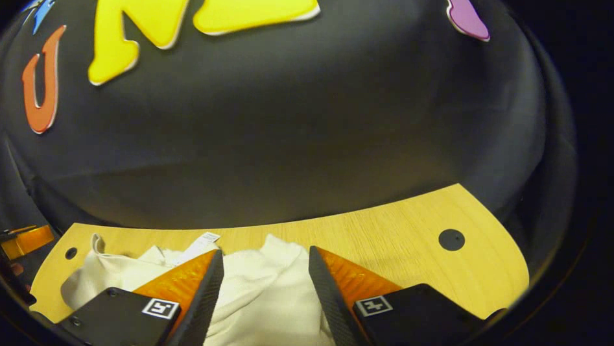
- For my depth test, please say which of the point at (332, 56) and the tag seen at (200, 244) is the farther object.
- The tag seen at (200, 244).
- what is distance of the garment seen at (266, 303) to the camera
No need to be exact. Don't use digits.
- Twenty-three centimetres.
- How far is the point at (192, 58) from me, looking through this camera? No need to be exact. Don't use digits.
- Twenty-one centimetres.
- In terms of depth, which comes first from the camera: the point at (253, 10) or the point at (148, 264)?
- The point at (253, 10).
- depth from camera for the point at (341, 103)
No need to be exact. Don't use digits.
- Twenty-eight centimetres.
